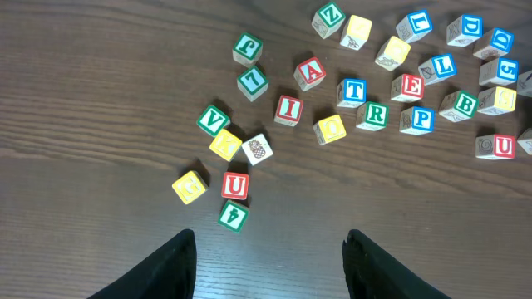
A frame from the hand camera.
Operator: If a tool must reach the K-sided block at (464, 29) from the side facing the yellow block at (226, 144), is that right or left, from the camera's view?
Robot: Left
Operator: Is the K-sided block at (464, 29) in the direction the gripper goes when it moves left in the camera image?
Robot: No
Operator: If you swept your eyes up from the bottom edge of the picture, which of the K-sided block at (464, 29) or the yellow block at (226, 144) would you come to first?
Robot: The yellow block
